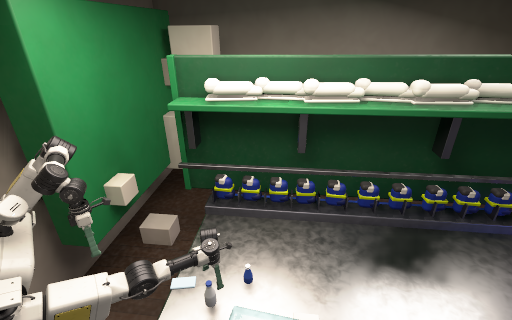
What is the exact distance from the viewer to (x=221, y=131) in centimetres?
209.1

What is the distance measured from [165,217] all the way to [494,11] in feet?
14.267

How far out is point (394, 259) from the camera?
1.598 metres

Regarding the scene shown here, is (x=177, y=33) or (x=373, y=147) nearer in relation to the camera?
(x=373, y=147)

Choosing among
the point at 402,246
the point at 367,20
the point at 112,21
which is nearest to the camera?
the point at 402,246

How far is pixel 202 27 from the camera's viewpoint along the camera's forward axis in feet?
8.837

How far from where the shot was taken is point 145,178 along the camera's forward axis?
8.676 ft

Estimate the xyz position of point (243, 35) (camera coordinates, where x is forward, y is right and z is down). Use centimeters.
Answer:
(354.7, -16.2, -161.4)

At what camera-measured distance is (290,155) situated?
83.06 inches

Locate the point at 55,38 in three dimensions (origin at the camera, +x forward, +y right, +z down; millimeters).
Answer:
(1571, -1151, -698)

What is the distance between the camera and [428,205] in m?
1.836

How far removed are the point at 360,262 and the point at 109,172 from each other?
1.873 m

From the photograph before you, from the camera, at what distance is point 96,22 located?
74.55 inches

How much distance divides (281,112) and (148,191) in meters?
2.544

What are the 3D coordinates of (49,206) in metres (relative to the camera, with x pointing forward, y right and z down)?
(1.853, -1.399, 0.315)

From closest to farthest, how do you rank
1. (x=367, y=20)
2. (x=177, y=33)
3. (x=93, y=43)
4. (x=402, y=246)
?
1. (x=402, y=246)
2. (x=93, y=43)
3. (x=177, y=33)
4. (x=367, y=20)

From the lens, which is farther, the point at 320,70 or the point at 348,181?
the point at 348,181

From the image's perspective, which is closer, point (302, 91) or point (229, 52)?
point (302, 91)

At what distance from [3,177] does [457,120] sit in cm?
290.4

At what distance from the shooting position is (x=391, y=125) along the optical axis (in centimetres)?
191.7

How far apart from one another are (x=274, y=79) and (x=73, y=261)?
7.494 feet

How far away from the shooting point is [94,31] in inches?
73.94

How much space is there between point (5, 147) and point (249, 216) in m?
1.650
